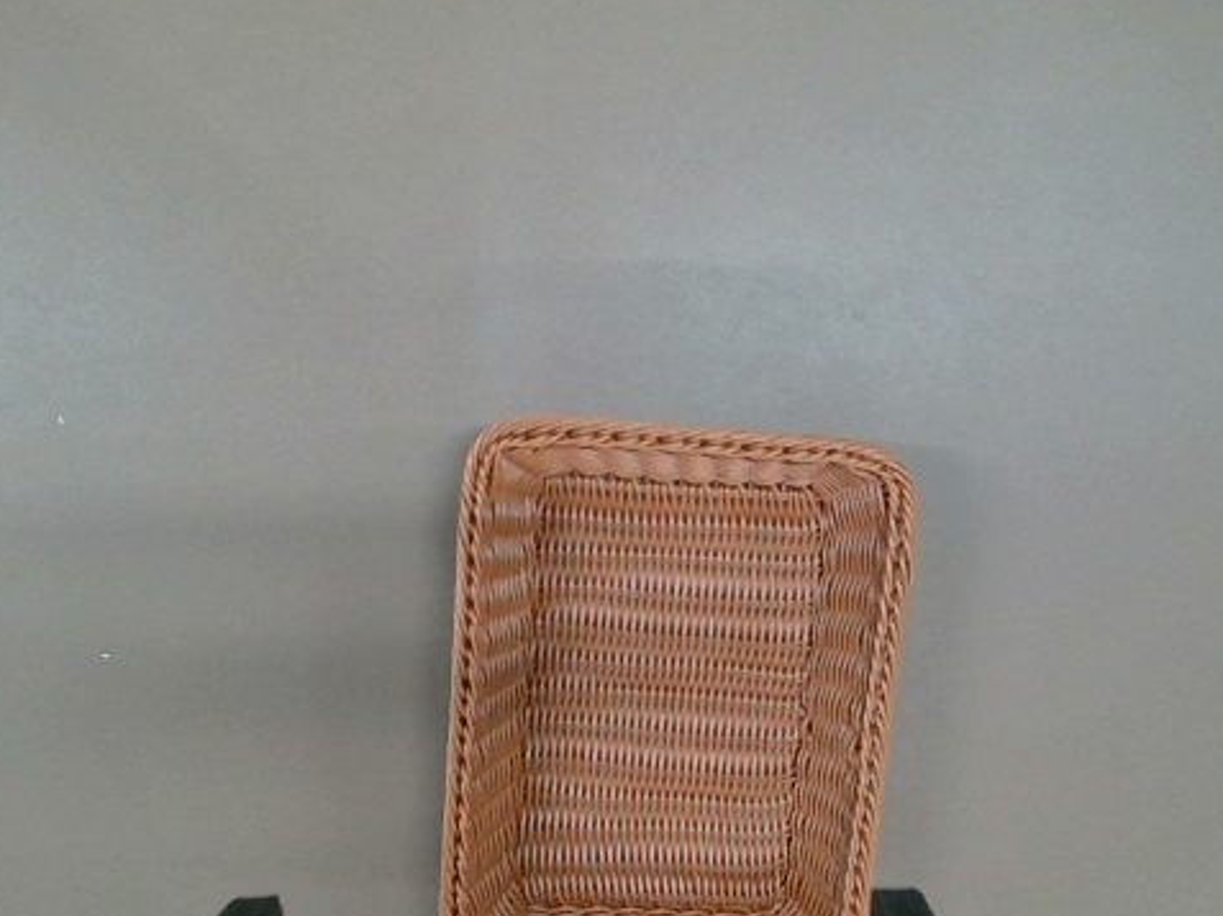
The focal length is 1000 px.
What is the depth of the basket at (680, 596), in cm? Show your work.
Physical span ≈ 24.1 cm
Edges: (452, 704), (884, 735)
Apparent span = √((884 - 452)² + (735 - 704)²) = 433 px
Depth = focal length × physical span / apparent span = 1000 × 24.1 / 433 = 55.7 cm
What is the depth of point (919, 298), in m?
0.576
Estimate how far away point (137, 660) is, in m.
0.613
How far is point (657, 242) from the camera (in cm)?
57.3
